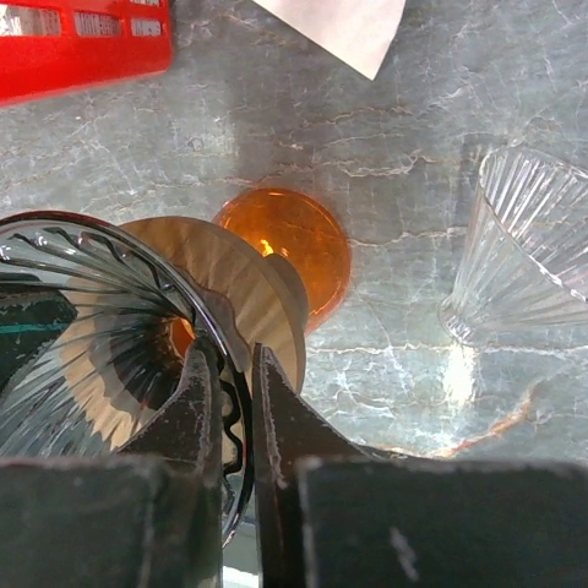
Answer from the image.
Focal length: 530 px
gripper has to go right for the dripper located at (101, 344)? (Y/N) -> N
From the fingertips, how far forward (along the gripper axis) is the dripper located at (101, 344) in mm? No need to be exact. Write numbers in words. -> twenty-six millimetres
